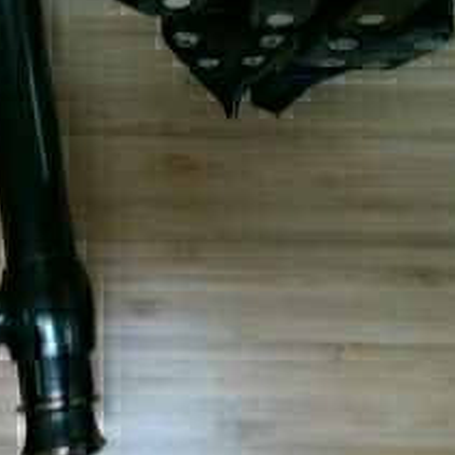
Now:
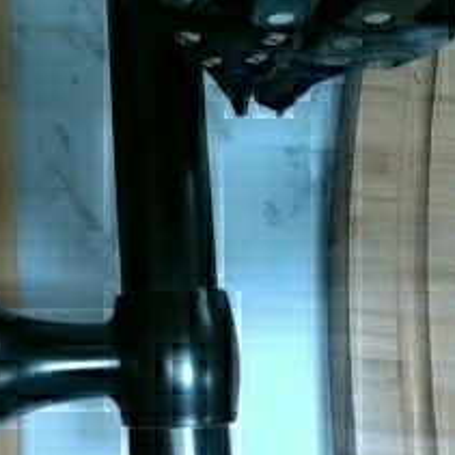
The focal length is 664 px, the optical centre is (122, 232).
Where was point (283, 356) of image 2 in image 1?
out of view
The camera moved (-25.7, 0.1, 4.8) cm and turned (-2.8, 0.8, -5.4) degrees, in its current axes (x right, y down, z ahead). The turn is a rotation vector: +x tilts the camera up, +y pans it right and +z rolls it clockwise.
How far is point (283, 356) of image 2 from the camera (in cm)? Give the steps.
Same point in image 1: out of view, so can't triangulate
Depth by eye ≈ 20.8 cm
